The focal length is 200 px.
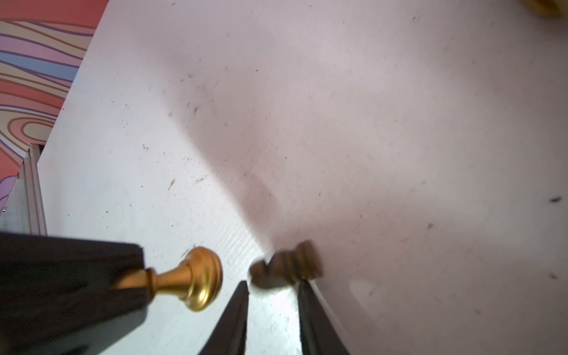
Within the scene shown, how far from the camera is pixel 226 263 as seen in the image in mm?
138

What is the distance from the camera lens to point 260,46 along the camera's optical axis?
5.91 inches

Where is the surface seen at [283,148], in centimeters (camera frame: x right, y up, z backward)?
(0.6, 1.7, -12.8)

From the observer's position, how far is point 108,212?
0.222 meters

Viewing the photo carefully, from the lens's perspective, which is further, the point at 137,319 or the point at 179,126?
the point at 179,126

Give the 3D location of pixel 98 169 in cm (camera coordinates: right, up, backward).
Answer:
(-22.0, 0.8, -24.9)

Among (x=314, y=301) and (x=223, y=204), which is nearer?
(x=314, y=301)

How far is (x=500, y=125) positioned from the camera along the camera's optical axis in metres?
0.081

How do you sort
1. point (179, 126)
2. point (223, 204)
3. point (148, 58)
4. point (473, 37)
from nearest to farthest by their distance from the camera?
point (473, 37)
point (223, 204)
point (179, 126)
point (148, 58)

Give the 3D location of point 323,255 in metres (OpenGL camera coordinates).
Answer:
(0.027, -0.040, -0.108)

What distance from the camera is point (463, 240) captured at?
82 mm

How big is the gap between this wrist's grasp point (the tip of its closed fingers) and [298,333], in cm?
3.5

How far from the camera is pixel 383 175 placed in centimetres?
9.9

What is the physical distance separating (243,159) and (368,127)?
3.21 inches

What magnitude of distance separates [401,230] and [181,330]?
16.3cm

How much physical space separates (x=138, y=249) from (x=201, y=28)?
19.6cm

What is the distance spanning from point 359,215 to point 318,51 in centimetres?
9.7

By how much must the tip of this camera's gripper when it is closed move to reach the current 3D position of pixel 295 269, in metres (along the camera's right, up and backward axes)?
(0.011, 0.004, -0.011)

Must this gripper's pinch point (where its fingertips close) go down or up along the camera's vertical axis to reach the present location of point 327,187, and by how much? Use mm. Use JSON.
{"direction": "up", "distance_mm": 45}

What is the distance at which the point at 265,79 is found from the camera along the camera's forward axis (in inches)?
5.64

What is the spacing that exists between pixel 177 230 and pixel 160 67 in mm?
165

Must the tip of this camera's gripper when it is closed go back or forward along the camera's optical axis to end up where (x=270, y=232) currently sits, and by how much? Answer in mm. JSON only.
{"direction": "forward", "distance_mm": 30}

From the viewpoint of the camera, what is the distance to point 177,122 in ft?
0.609

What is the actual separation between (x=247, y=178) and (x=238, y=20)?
0.127 meters

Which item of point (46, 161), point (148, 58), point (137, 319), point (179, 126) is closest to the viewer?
point (137, 319)

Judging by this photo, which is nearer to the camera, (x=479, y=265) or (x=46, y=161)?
(x=479, y=265)

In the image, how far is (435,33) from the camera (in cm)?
9.7
